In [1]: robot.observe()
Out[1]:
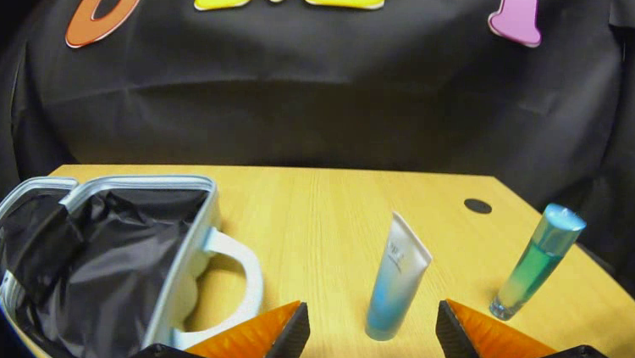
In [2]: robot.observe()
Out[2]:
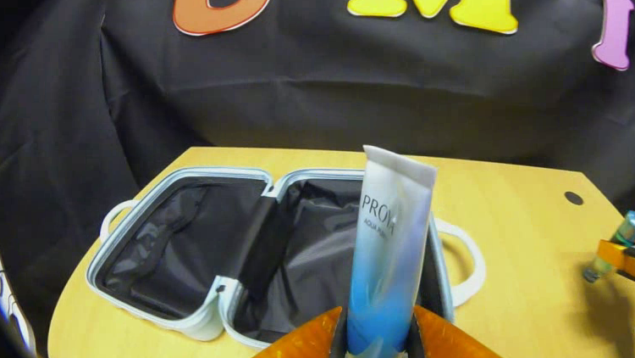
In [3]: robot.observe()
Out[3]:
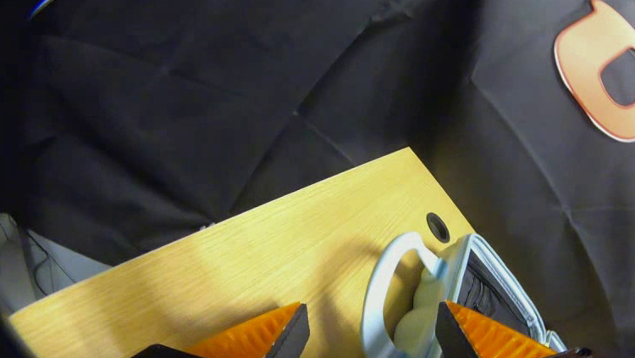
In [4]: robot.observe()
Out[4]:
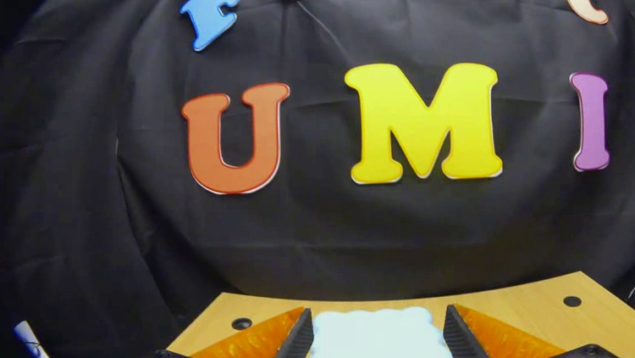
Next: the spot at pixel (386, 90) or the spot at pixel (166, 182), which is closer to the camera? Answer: In the depth comparison of the spot at pixel (386, 90) and the spot at pixel (166, 182), the closer one is the spot at pixel (386, 90).
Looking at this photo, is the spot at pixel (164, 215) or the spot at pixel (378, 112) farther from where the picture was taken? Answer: Between the spot at pixel (164, 215) and the spot at pixel (378, 112), the greater distance from the camera belongs to the spot at pixel (164, 215).
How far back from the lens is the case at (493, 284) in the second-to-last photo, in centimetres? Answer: The estimated depth of the case at (493, 284) in the second-to-last photo from the camera is 23.9 cm.
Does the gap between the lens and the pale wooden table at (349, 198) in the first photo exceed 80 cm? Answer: no
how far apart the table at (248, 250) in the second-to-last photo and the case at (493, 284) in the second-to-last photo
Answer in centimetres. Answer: The table at (248, 250) in the second-to-last photo and the case at (493, 284) in the second-to-last photo sit about 26.8 cm from each other.
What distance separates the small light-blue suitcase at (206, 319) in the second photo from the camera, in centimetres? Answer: The range from the camera to the small light-blue suitcase at (206, 319) in the second photo is 22.9 cm.
